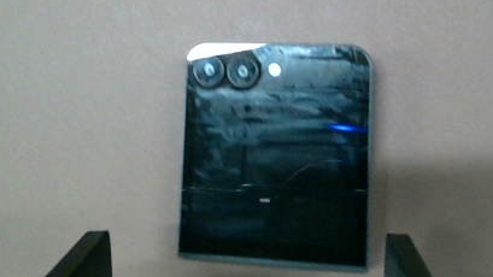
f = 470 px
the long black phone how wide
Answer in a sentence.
The width of the long black phone is 72 millimetres.
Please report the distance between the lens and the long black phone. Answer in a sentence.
Looking through the camera, the long black phone is about 181 millimetres away.
